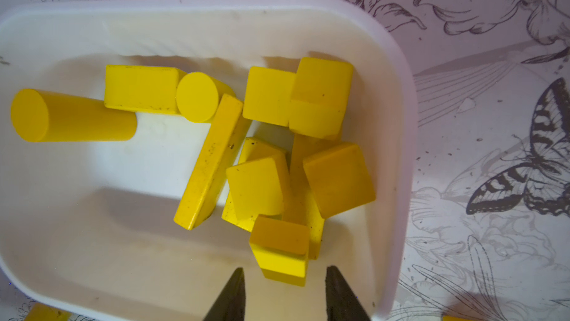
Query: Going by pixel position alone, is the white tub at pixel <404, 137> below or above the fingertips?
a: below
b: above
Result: b
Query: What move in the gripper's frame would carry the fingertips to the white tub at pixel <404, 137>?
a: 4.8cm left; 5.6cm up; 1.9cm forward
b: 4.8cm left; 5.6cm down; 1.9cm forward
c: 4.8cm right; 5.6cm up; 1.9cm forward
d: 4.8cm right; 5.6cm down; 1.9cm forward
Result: c
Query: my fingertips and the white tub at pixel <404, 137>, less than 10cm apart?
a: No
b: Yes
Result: b
